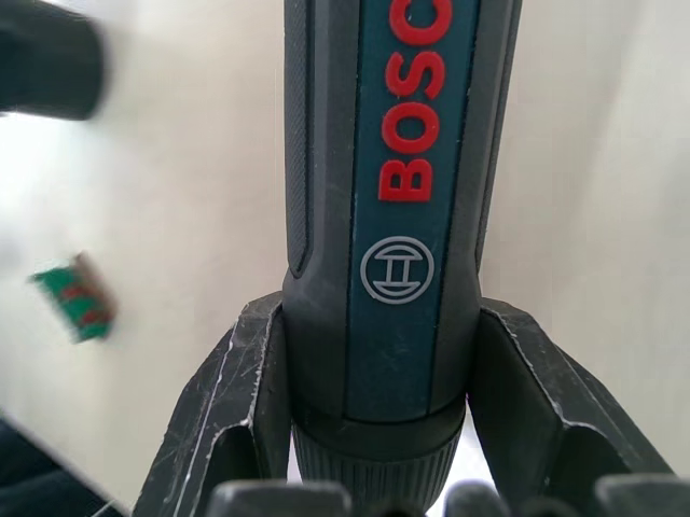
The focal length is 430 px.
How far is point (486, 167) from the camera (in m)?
0.07
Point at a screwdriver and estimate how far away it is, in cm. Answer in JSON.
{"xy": [399, 163], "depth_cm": 6.1}
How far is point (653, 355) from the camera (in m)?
0.10
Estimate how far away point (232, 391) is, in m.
0.06
